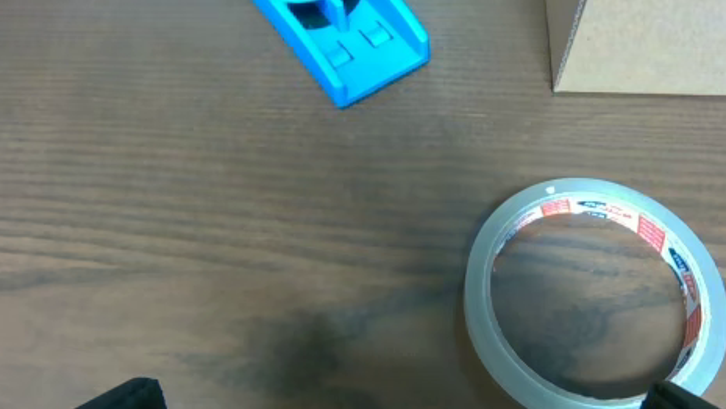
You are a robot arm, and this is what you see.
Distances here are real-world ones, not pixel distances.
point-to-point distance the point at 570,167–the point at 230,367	6.3 in
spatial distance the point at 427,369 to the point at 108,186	6.4 in
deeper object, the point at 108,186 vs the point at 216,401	the point at 108,186
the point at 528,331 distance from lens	7.2 in
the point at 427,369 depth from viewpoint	7.1 in
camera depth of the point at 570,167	8.4 in
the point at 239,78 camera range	10.1 in
